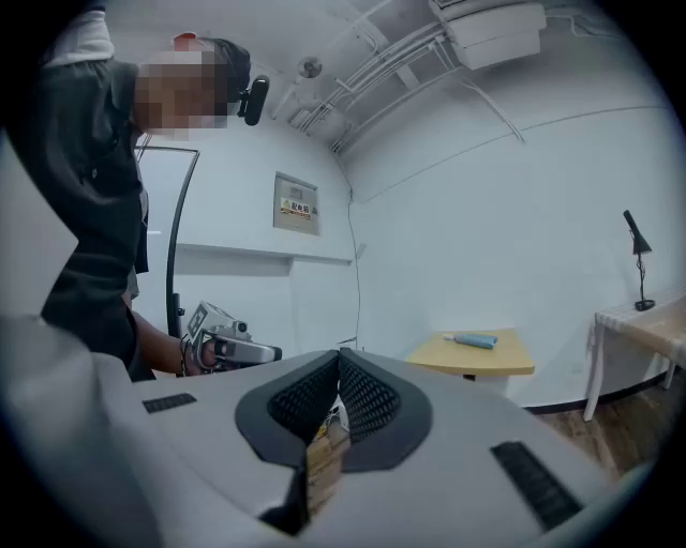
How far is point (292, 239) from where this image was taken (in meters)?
1.204

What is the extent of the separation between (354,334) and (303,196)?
1402mm

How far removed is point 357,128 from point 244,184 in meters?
1.436

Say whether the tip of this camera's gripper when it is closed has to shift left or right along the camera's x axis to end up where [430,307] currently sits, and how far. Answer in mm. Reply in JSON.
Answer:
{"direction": "right", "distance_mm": 706}

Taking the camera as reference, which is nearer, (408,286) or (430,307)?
(430,307)

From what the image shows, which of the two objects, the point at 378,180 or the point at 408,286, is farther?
the point at 378,180

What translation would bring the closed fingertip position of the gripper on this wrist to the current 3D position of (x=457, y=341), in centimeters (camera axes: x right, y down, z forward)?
(68.5, 36.6, 69.3)

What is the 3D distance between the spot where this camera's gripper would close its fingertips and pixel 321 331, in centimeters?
127.2

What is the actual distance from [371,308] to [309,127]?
210.6cm

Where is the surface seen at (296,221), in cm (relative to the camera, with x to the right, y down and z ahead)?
(-39.1, -42.7, 130.5)

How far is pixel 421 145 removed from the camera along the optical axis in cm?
117.5

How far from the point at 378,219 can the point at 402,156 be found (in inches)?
26.57

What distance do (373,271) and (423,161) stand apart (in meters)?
1.134

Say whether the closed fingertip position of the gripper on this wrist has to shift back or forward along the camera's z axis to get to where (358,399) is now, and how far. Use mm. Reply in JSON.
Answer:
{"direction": "back", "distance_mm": 29}

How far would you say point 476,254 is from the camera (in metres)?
0.950

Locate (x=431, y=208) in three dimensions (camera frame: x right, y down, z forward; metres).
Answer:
(0.720, -0.516, 1.173)

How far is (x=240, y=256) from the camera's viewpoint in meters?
1.037

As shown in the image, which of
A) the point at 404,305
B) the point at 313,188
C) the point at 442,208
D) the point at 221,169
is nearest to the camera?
the point at 221,169

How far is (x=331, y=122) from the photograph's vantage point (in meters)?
1.423

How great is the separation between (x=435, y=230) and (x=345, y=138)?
5.048 ft

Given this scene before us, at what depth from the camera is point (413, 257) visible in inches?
51.06

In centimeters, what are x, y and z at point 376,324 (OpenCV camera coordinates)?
(33.7, 53.2, 154.8)

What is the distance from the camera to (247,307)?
1.006 m

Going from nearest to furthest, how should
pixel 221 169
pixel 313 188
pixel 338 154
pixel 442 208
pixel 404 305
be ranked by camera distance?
pixel 221 169, pixel 442 208, pixel 404 305, pixel 313 188, pixel 338 154

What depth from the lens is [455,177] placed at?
1.017 meters

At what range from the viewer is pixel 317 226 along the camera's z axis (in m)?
1.451

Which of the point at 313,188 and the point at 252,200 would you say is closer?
the point at 252,200
